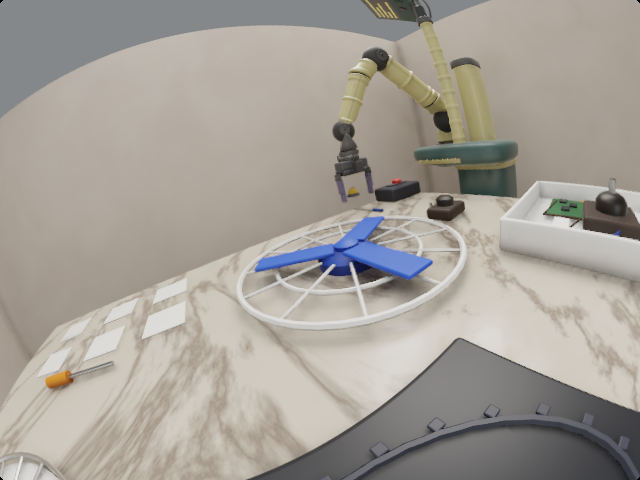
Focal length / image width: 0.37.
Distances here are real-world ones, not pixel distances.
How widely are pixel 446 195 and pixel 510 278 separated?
32.0 cm

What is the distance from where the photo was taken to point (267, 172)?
952 millimetres

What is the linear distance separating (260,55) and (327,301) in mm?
1073

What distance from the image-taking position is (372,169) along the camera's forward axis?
1.22 meters

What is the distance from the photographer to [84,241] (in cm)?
61.1

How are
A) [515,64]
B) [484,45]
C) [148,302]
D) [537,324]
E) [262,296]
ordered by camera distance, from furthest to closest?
[484,45] → [515,64] → [148,302] → [262,296] → [537,324]

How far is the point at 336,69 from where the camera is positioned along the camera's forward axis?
101.3cm

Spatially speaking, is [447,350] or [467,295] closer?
[447,350]

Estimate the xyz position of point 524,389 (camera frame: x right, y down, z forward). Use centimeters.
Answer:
(14.7, 10.8, 10.3)

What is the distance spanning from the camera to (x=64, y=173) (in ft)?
1.71

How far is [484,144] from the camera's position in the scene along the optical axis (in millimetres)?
580

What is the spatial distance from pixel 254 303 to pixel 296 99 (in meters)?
0.94

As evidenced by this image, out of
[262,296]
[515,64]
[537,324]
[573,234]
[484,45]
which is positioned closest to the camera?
[537,324]

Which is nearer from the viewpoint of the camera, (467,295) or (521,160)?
(467,295)

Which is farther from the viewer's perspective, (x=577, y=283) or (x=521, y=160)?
(x=521, y=160)

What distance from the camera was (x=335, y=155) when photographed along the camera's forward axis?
3.589 feet

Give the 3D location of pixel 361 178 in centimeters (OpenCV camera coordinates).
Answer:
(21.2, -31.5, 118.8)

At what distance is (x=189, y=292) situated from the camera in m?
0.46

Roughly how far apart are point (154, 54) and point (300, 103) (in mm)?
706

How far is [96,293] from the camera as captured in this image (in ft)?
2.15

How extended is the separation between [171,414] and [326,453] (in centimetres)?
16.6

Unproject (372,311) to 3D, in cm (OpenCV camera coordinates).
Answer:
(6.3, 8.6, 27.6)

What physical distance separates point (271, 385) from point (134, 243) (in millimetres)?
860
